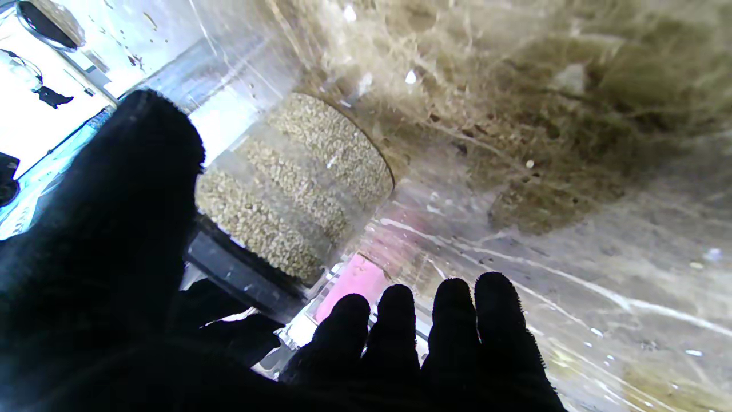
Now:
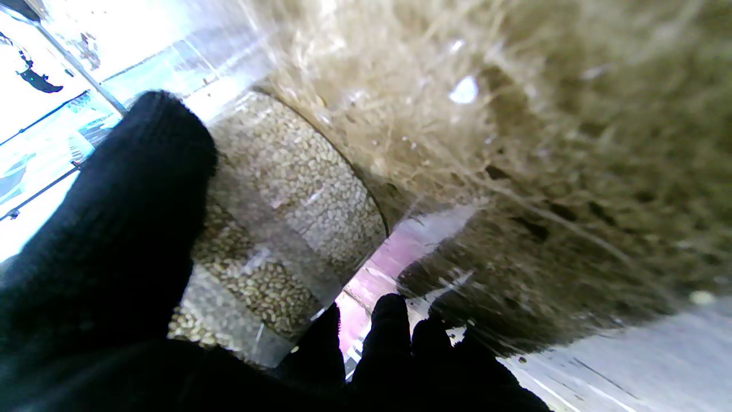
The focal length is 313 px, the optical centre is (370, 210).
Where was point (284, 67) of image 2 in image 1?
[316, 73]
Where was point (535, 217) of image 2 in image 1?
[458, 140]
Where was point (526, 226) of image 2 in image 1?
[457, 147]
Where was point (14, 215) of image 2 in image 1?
hidden
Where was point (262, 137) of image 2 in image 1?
[304, 117]
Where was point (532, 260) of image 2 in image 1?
[466, 168]
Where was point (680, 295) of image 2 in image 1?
[525, 166]
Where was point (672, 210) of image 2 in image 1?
[501, 121]
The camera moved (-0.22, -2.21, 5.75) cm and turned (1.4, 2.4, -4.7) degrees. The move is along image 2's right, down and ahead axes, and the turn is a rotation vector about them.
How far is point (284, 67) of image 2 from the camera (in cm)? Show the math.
Same point in image 1: (316, 73)
Lens distortion: small
Corrected for the turn = (316, 73) rotated by (-1.4, -2.4, 4.7) degrees = (314, 77)
Disparity in x = 314 - 284 = 30 px
Pixels from centre = 314 - 370 = -56 px
Depth = (focal length * move right - pixels from centre * move ahead) / disparity = (313 * (-0.22) - (-56) * 5.75) / 30 = (-68.86 - (-322)) / 30 = 253.14 / 30 = 8.4 cm
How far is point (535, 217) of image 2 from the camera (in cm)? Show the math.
Same point in image 1: (458, 140)
Lens distortion: small
Corrected for the turn = (458, 140) rotated by (-1.4, -2.4, 4.7) degrees = (449, 155)
Disparity in x = 449 - 535 = -86 px
Pixels from centre = 449 - 370 = 79 px
Depth = (focal length * move right - pixels from centre * move ahead) / disparity = (313 * (-0.22) - 79 * 5.75) / (-86) = (-68.86 - 454.25) / (-86) = -523.11 / (-86) = 6.1 cm
